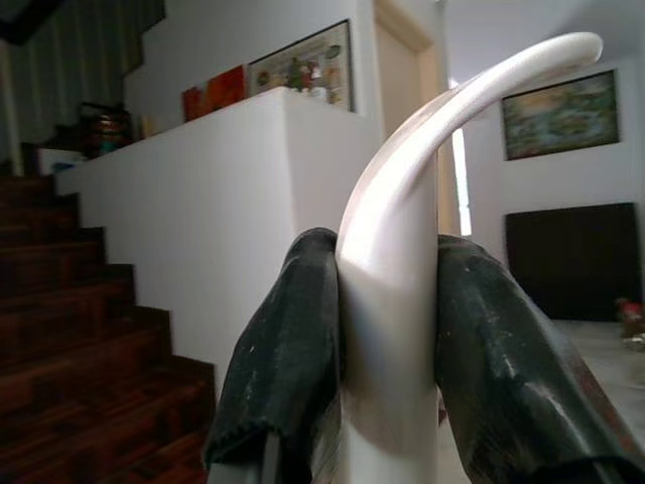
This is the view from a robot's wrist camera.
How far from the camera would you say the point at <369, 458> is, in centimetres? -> 8
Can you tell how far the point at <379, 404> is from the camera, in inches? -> 3
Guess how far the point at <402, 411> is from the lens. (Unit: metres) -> 0.08
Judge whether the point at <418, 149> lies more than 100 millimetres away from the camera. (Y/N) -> N
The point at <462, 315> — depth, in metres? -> 0.07
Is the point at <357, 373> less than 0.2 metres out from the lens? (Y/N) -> Y
